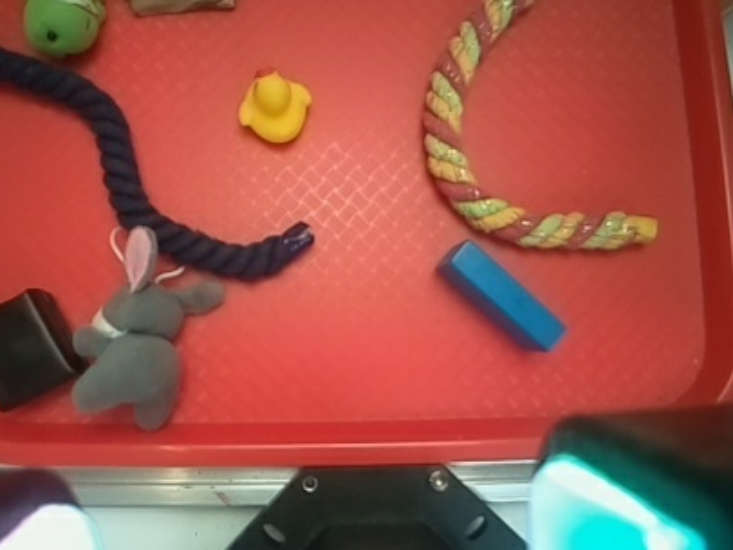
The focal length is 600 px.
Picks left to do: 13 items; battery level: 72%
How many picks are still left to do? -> 13 items
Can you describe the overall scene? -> A red tray holds a scattering of toys and small objects, including a yellow rubber duck, a gray plush animal, a blue block and two ropes. A black object sits at the left and a round green item is near the top left corner. Parts of the gripper show along the bottom edge.
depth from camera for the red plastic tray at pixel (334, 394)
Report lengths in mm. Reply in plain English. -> Somewhere near 287 mm.
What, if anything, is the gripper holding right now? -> Nothing
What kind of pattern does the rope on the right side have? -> Twisted multicolored strands
